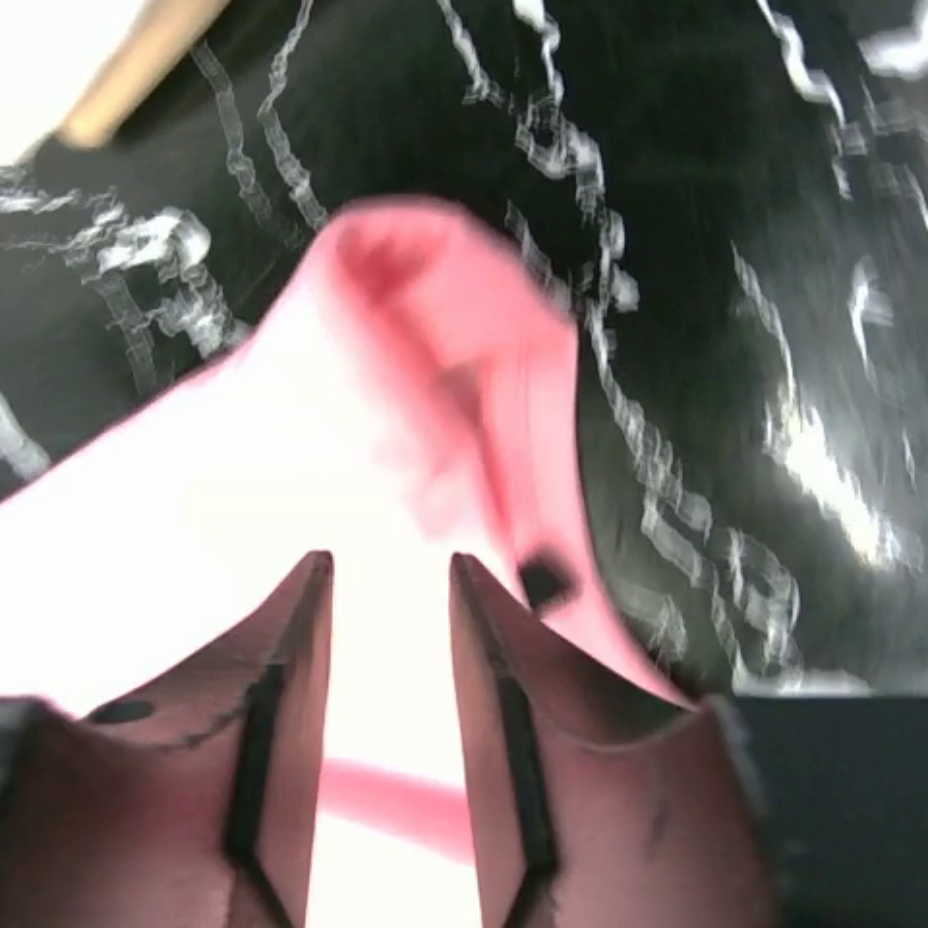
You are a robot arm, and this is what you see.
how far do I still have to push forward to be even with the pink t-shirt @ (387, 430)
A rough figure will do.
0.04 m.
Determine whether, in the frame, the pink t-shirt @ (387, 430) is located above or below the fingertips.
Above.
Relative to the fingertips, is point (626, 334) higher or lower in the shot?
Higher.
